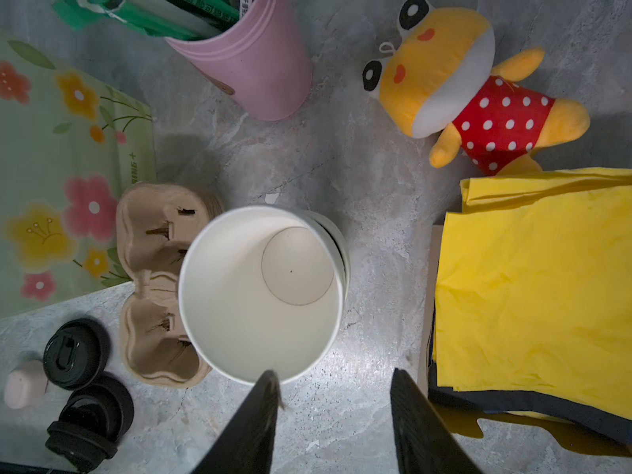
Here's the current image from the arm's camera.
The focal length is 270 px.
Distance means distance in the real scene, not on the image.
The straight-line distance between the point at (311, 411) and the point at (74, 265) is 310 millimeters.
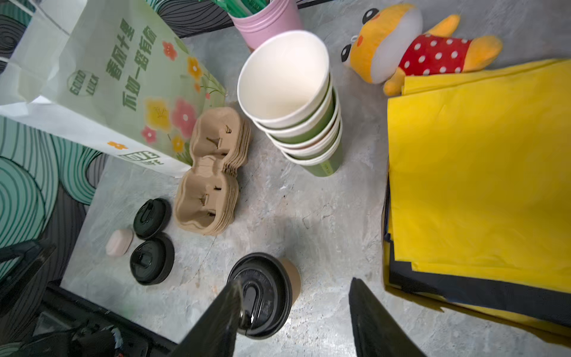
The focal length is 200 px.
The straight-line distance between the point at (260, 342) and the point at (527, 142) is 427 millimeters.
